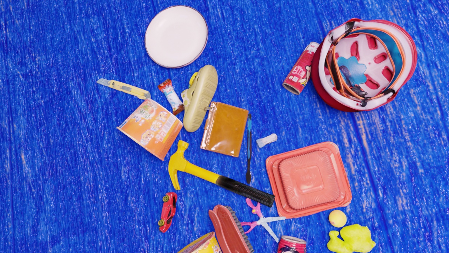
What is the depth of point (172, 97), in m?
0.905
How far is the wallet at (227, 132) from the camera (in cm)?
85.1
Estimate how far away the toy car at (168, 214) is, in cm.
85.0
